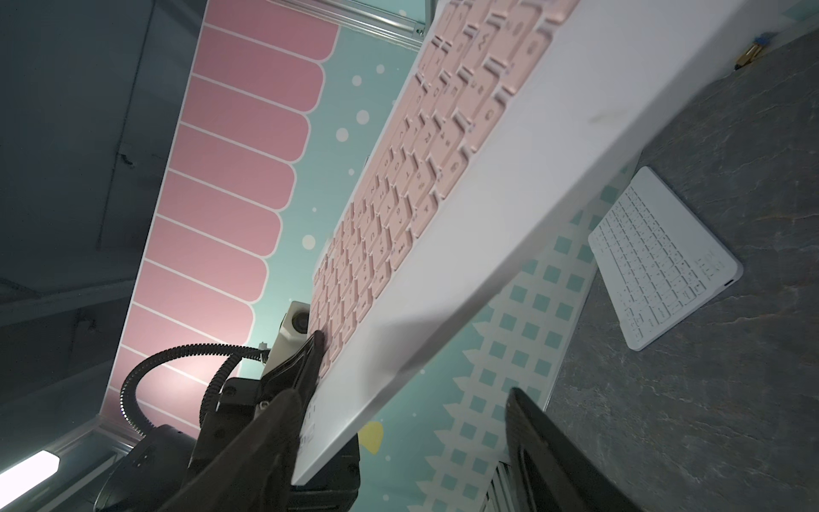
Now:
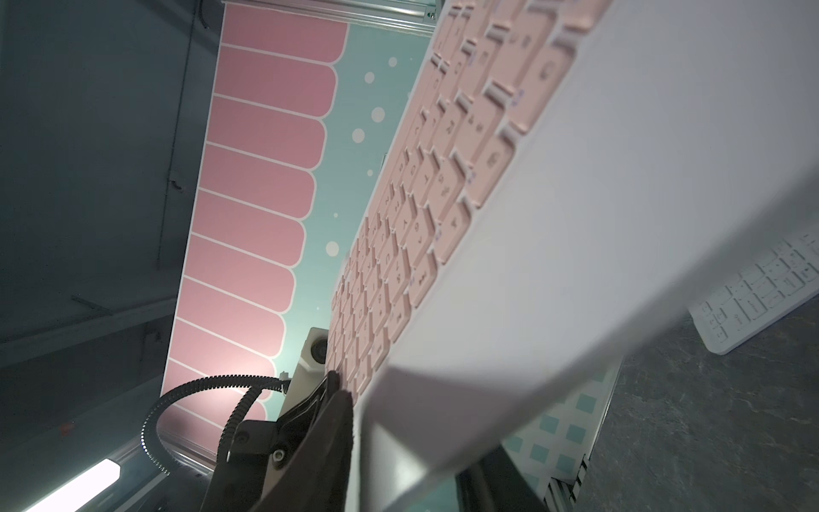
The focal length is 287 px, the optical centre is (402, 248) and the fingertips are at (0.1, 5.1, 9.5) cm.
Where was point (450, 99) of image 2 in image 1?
[452, 72]
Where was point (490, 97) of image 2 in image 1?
[488, 69]
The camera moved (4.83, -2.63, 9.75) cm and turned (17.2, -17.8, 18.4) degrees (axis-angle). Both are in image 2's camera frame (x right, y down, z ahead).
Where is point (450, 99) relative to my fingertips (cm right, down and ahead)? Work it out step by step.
Same point in image 1: (452, 72)
Lens distortion: small, but non-square pixels can throw off triangulation
Depth by eye ≈ 10.5 cm
Right of the camera ≈ 1.8 cm
Down from the camera ≈ -5.1 cm
Offset = (right, down, depth) - fingertips = (1.8, -5.1, 10.5) - (0.1, 5.1, 9.5) = (1.7, -10.2, 1.0) cm
Between the fingers? no
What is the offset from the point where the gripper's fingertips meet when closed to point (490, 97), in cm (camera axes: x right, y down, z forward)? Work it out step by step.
Same point in image 1: (488, 69)
Lens distortion: small, but non-square pixels can throw off triangulation
Depth by eye ≈ 7.8 cm
Right of the camera ≈ 2.4 cm
Down from the camera ≈ -3.8 cm
Offset = (right, down, depth) - fingertips = (2.4, -3.8, 7.8) - (0.1, 5.1, 9.5) = (2.3, -8.9, -1.7) cm
Between the fingers? no
